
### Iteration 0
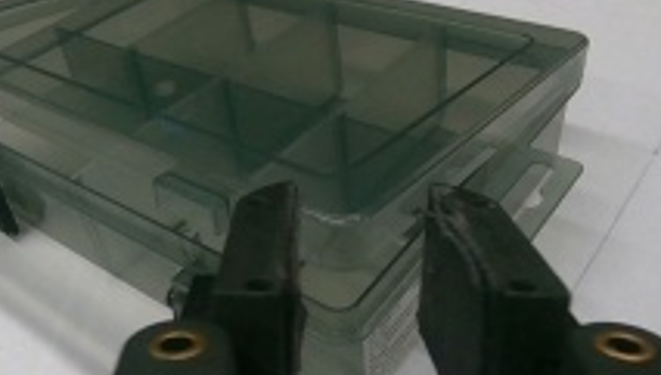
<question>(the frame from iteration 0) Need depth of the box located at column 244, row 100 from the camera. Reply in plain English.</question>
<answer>Estimated at 227 mm.</answer>

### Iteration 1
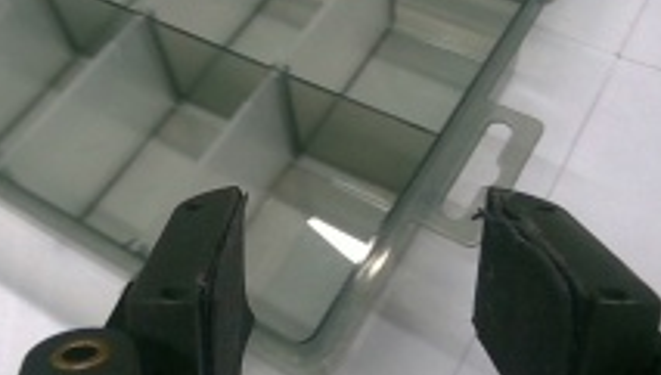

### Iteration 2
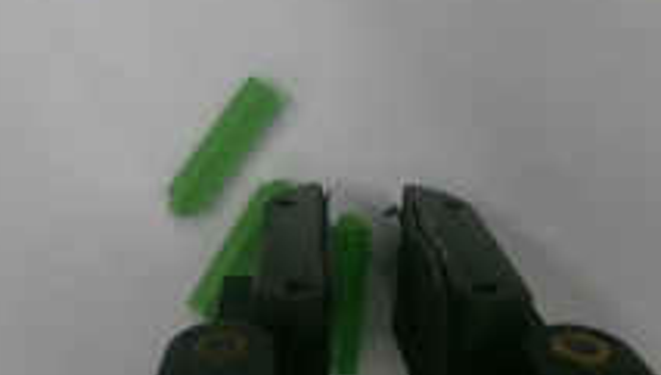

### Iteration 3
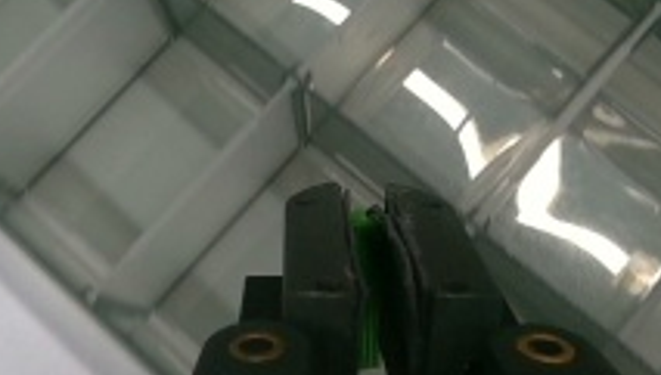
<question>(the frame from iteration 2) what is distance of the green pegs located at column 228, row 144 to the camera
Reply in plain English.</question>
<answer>110 mm.</answer>

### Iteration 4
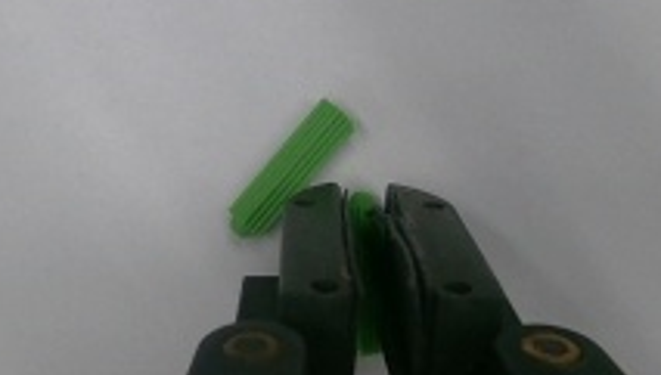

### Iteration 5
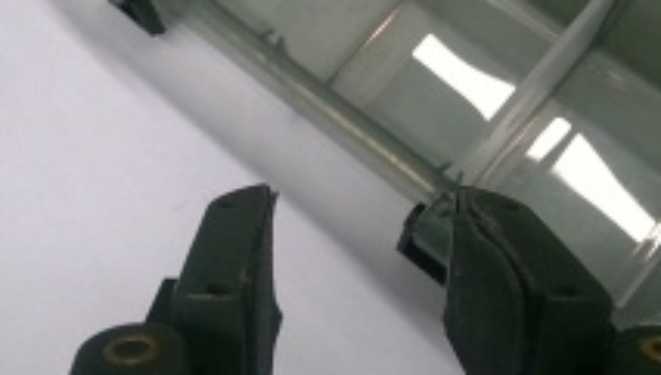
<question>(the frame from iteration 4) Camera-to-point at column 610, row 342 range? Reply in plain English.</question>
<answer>Estimated at 110 mm.</answer>
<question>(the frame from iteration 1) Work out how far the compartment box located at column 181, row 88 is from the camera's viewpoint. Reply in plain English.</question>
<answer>224 mm from the camera.</answer>
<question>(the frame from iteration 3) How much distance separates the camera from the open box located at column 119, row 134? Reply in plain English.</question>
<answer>Depth: 183 mm.</answer>
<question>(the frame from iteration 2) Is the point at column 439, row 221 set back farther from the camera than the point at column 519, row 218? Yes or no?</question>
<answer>no</answer>
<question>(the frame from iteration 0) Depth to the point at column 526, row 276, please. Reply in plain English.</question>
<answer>I'd estimate 79 mm.</answer>
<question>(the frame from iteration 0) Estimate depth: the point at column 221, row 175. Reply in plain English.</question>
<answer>Estimated at 148 mm.</answer>
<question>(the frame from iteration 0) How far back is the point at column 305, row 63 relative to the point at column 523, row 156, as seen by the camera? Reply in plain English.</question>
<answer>That's about 70 mm.</answer>
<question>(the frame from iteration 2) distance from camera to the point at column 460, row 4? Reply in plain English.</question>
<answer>Estimated at 113 mm.</answer>
